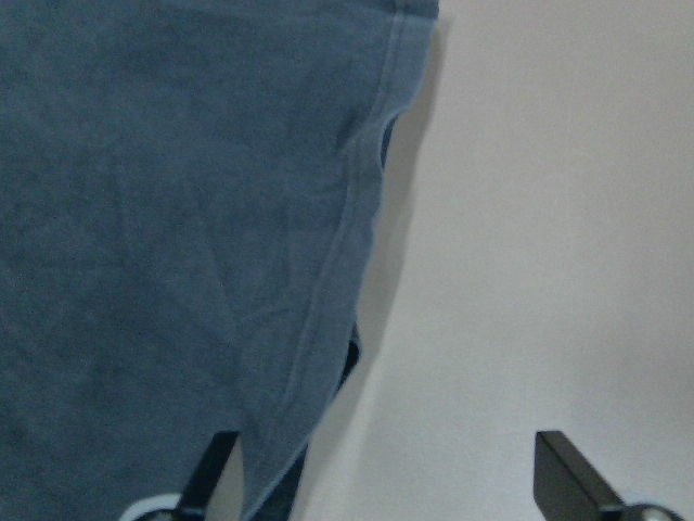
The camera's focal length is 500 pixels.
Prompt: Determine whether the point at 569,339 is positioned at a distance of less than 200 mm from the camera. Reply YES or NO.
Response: NO

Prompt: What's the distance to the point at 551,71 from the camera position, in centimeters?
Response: That's 31.5 cm.

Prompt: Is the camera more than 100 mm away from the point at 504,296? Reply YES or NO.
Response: YES

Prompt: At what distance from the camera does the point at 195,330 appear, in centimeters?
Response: The depth is 22.9 cm.

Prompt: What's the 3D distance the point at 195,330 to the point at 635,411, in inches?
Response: Roughly 8.3 in in a straight line.

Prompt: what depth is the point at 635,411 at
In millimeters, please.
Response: Around 240 mm.

